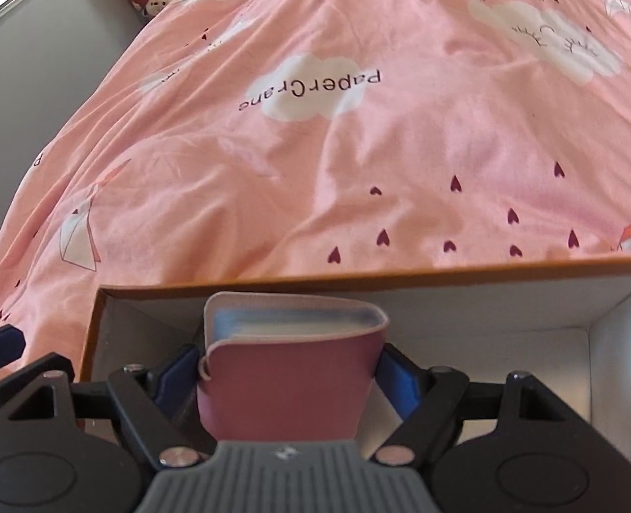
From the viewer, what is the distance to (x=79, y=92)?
1263 mm

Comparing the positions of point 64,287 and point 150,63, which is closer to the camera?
point 64,287

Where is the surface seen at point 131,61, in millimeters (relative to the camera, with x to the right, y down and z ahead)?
(-351, -386, 581)

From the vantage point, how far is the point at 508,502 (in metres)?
0.043

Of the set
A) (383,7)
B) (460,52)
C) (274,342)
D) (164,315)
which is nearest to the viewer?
(274,342)

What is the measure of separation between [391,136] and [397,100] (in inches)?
1.78

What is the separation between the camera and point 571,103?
0.298 meters

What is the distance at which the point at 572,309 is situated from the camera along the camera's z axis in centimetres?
16.7

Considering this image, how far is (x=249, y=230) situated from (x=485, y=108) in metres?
0.240

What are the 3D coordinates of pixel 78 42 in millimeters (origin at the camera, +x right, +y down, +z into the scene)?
(-1039, -980, 1192)

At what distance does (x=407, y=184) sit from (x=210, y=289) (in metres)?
0.213

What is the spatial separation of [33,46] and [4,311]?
135.6cm

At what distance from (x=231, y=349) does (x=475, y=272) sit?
0.096 m

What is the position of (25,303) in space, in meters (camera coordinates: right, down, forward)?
(-0.290, 0.046, 0.284)

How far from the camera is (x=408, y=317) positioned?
186mm

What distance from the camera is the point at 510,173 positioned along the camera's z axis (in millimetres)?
278

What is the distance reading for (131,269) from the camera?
0.281 m

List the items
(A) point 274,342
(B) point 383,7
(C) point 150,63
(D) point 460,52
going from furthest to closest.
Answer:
1. (C) point 150,63
2. (B) point 383,7
3. (D) point 460,52
4. (A) point 274,342

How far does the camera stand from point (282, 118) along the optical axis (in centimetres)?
37.3

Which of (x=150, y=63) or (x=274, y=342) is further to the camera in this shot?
(x=150, y=63)

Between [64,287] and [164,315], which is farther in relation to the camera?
[64,287]

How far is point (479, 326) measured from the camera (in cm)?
20.3

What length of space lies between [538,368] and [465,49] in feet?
1.105
